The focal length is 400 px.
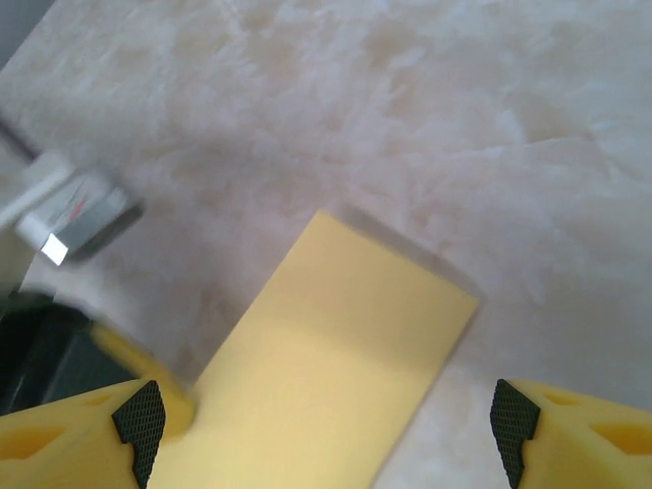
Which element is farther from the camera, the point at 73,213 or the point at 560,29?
the point at 560,29

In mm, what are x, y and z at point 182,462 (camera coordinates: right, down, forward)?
(-71, 106, 197)

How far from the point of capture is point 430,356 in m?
0.199

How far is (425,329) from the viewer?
0.667 feet

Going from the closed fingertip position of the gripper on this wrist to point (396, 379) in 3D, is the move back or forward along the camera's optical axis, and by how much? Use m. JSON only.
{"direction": "forward", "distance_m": 0.105}

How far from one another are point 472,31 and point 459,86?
4.7 centimetres

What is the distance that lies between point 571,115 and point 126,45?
419 millimetres

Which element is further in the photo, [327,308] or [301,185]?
[301,185]

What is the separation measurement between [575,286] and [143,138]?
33.9 centimetres

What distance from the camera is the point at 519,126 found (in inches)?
9.14

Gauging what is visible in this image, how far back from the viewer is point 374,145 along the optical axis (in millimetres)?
262

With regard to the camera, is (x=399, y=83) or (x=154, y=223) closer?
(x=399, y=83)

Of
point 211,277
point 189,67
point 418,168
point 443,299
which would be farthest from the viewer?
point 189,67

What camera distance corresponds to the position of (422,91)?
0.868ft

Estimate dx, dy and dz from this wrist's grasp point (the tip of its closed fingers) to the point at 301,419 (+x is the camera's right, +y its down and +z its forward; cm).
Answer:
(-1.3, 4.9, 10.5)

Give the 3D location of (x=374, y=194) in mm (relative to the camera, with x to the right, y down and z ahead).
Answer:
(30, -34, 248)

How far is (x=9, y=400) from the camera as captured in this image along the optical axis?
0.519ft

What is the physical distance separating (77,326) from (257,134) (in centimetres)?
18.7

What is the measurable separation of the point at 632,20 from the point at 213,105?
0.290 m

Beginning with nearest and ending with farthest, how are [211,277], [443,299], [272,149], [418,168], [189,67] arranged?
1. [443,299]
2. [418,168]
3. [211,277]
4. [272,149]
5. [189,67]

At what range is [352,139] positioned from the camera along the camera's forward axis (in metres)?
0.269

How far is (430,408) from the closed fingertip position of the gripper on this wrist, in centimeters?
11.9

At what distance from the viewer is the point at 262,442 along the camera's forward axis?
0.197 metres

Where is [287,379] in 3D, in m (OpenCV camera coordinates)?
(-0.020, 0.066, 0.204)

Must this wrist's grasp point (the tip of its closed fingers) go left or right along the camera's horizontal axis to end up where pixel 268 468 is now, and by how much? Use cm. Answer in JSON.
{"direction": "left", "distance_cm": 2.9}

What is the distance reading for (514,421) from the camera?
8.4 centimetres

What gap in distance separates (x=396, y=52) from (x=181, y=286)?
0.733ft
